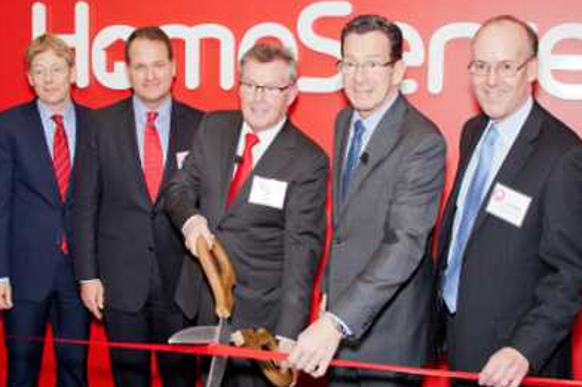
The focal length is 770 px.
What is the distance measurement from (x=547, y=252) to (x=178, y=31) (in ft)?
7.91

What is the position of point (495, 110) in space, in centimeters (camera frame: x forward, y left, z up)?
(251, -66, 27)

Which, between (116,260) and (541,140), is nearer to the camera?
(541,140)

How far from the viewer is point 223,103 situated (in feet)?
13.3

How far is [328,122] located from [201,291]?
4.01ft

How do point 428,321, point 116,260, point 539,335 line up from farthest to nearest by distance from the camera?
point 116,260
point 428,321
point 539,335

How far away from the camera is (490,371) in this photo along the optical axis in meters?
2.30

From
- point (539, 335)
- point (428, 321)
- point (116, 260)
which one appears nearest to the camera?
point (539, 335)

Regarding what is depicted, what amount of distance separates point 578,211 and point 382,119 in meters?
0.74

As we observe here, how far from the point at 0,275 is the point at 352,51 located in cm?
200

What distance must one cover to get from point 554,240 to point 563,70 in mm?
1428

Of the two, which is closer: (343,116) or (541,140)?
(541,140)

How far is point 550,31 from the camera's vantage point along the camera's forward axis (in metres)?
3.50

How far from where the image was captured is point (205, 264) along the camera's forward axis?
8.79 ft

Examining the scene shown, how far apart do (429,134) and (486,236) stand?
0.42 metres

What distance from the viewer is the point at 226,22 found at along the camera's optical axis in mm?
3991

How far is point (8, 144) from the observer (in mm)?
3543

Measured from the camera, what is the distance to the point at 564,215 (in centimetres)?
234

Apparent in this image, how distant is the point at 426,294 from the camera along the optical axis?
9.09 feet

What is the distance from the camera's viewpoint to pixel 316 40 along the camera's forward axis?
3842 millimetres

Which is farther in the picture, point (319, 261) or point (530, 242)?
point (319, 261)

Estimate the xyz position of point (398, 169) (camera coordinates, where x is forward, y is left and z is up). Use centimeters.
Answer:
(265, -37, 8)

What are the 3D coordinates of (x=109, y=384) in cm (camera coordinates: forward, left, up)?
(439, 105, -111)
